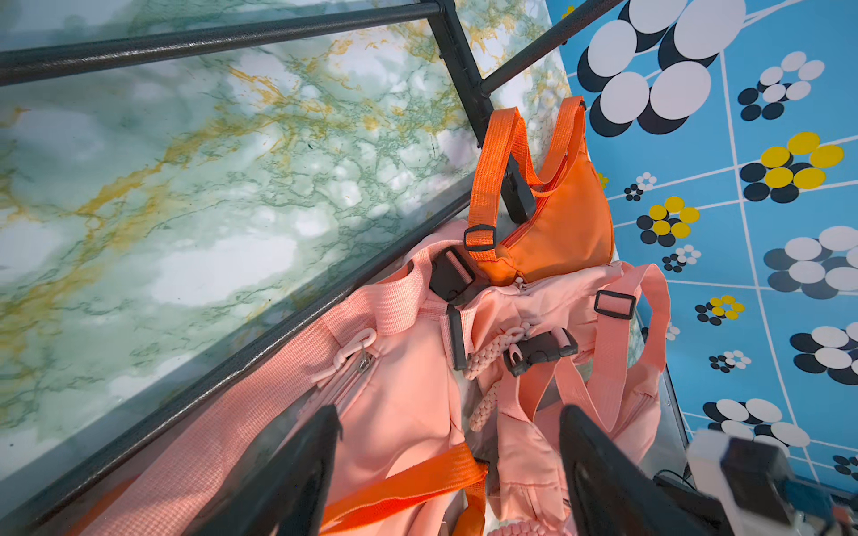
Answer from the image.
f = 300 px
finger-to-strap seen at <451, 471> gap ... 178 millimetres
